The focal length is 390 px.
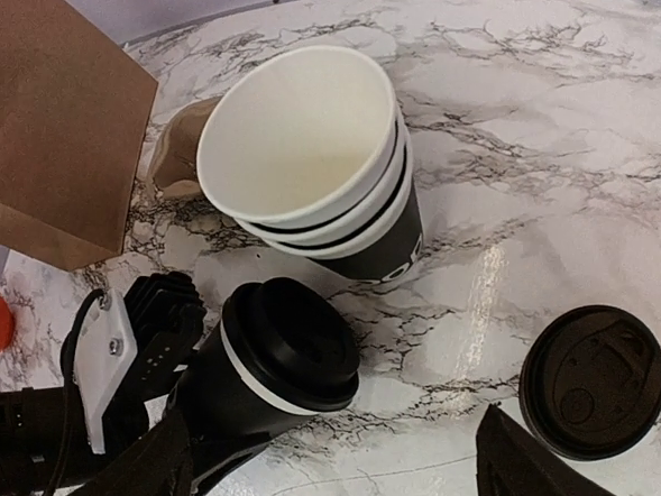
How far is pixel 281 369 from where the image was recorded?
0.179m

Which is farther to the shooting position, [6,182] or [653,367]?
[6,182]

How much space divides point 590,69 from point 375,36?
209mm

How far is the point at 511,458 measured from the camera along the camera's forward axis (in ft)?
0.247

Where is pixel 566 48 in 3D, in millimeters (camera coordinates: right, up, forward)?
(208, 174, 266)

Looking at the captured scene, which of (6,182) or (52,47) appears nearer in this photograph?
(6,182)

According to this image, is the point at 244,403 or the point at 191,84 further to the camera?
the point at 191,84

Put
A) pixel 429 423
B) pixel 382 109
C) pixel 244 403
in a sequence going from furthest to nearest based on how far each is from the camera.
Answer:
pixel 429 423, pixel 244 403, pixel 382 109

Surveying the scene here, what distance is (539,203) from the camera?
23.8 centimetres

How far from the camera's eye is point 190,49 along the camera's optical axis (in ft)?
1.553

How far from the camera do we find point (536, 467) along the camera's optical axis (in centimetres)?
6.4

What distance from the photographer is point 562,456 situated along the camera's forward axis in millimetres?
161

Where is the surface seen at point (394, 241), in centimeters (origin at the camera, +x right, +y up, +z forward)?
(3.1, 0.3, 18.9)

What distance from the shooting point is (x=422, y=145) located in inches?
11.28

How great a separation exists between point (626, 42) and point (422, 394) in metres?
0.351

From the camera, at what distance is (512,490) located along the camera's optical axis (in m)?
0.074

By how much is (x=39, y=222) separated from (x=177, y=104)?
0.735 feet

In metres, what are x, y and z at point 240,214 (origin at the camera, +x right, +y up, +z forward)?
(-0.033, 0.012, 0.138)

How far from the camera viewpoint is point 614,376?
0.157m

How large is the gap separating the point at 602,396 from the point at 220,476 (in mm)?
217

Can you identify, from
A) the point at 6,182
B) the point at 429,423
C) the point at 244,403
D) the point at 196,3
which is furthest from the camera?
the point at 196,3

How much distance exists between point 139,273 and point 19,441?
0.796 ft

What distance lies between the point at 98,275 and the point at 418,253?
0.347 m
